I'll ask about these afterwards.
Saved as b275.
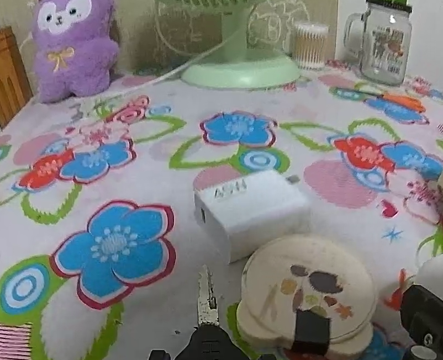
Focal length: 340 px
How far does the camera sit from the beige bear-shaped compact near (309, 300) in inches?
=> 6.2
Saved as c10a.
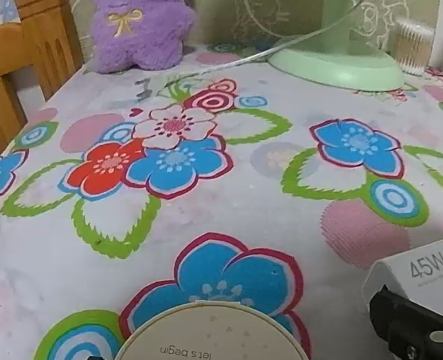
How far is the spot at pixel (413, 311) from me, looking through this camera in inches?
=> 3.7
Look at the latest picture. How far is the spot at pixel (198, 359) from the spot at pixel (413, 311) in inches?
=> 3.0
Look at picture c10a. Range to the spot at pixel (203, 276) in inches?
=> 6.3
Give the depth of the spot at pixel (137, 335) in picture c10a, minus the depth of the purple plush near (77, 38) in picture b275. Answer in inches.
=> -12.8
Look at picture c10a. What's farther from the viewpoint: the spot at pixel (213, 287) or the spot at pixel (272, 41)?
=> spot at pixel (272, 41)
